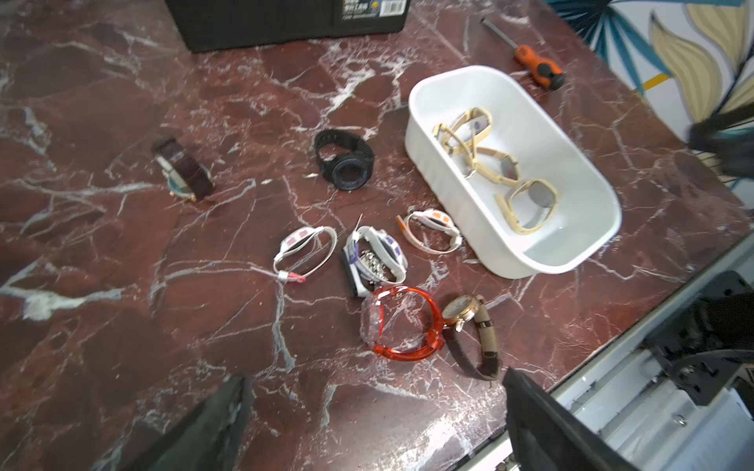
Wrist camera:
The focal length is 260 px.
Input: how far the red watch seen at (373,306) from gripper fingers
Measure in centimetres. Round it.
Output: 13cm
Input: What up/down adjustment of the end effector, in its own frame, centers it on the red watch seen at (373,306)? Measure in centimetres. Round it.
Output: down 6cm
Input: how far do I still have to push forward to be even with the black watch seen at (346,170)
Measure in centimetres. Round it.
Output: 22cm
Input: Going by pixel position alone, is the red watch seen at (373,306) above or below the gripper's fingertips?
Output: above
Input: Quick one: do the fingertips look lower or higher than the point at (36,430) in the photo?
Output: higher
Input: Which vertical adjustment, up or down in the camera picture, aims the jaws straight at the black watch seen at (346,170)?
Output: up
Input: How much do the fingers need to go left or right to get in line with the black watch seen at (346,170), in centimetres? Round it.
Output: left 3cm
